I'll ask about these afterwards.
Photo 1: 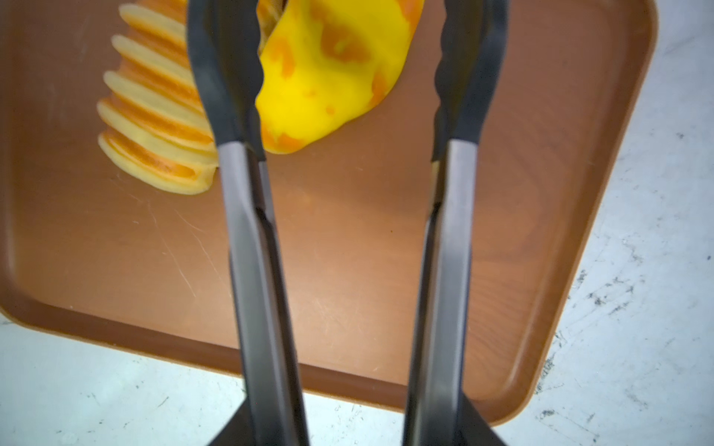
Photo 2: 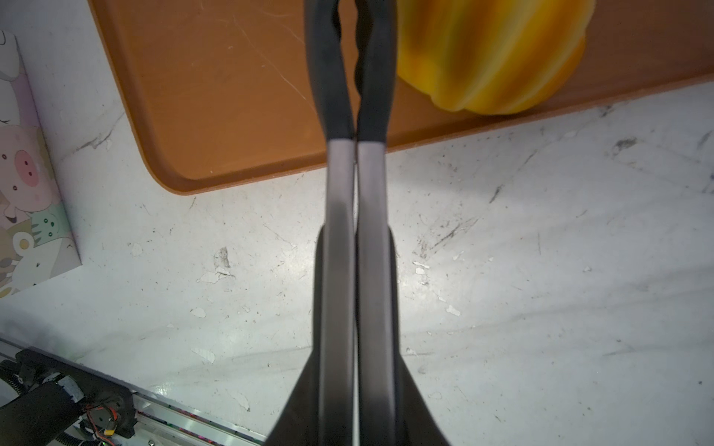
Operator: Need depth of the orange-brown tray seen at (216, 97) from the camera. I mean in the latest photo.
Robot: 181 mm, roughly.
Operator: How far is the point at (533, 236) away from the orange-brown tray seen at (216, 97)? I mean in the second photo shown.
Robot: Estimated: 230 mm.
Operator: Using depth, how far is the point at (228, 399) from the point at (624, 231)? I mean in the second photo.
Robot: Somewhere around 355 mm.
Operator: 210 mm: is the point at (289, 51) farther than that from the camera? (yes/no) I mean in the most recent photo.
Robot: no
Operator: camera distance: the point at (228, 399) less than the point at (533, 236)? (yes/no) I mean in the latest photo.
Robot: no
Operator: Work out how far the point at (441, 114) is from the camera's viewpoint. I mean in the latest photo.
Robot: Depth: 148 mm.
